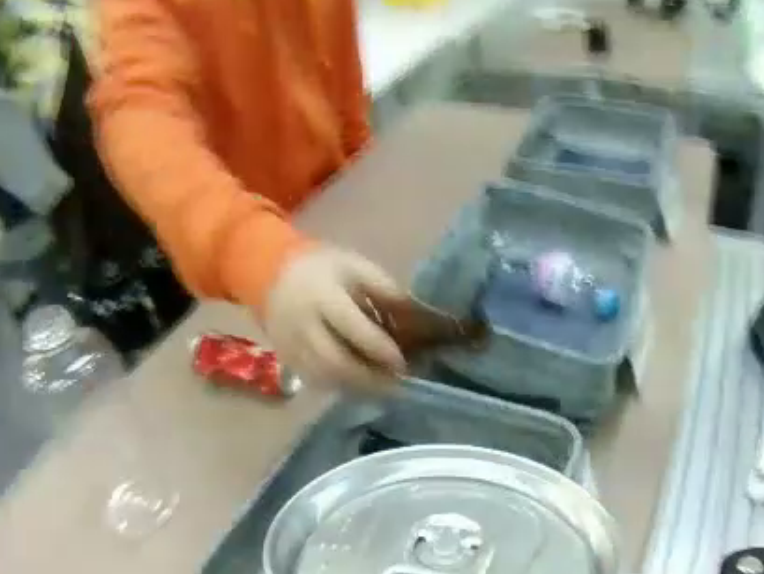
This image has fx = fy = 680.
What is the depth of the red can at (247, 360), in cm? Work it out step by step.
Real size ≈ 5.2 cm
Opposite edges: (241, 388), (252, 341)
Size in pixels = √((252 − 241)² + (388 − 341)²) = 48 px
Depth = focal length × real size ÷ size in pixels = 680 × 5.2 ÷ 48 = 73.7 cm
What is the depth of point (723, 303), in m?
1.000
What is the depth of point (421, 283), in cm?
67.8
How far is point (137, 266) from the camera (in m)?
1.655
